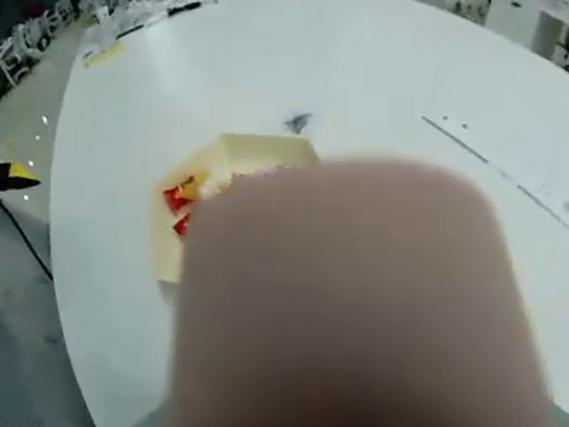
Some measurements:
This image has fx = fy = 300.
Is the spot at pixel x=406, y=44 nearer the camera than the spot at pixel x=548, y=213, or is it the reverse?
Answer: the spot at pixel x=548, y=213
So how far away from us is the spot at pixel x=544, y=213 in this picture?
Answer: ~27.1 centimetres
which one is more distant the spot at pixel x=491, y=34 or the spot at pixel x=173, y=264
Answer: the spot at pixel x=491, y=34
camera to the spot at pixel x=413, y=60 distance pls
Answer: ~50.9 centimetres
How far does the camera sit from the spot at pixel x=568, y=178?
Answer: ~29.3 centimetres
